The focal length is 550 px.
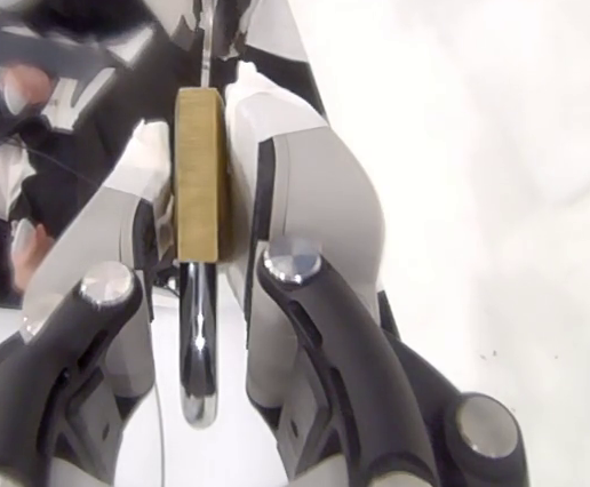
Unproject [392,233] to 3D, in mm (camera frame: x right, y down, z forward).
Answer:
(69, -7, 414)

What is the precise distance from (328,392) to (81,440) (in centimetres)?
3.4

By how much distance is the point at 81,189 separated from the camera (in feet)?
3.78

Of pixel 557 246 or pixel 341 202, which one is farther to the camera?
pixel 557 246

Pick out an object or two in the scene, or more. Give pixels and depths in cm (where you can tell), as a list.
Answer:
- lock (199,182): 10.2 cm
- shackle (199,357)

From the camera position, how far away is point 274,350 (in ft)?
0.29

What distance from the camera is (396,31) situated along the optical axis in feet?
1.34

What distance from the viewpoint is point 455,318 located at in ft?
1.20

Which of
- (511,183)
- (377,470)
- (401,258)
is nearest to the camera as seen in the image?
(377,470)

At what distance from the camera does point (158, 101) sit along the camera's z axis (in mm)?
1035

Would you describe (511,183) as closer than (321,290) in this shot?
No

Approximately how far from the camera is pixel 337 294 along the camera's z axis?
83 mm

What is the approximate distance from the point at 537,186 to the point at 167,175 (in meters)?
0.26

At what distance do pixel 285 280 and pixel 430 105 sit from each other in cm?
32.6

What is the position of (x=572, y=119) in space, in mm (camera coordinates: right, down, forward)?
(143, -64, 297)

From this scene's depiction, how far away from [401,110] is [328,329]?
350 millimetres

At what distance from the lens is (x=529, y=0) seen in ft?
1.03

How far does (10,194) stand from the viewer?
1.13 meters
